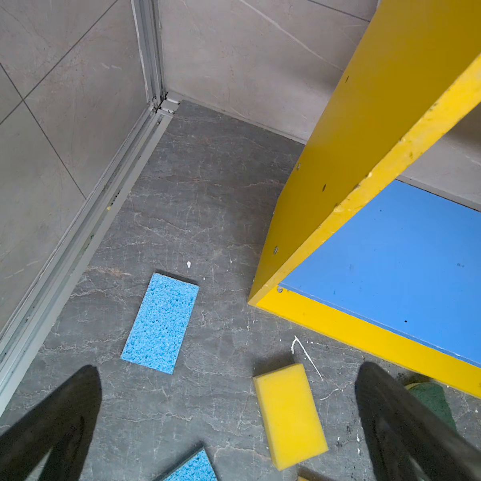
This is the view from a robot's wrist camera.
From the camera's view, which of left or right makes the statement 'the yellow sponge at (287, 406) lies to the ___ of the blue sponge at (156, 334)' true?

right

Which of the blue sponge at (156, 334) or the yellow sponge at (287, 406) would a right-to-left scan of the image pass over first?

the yellow sponge

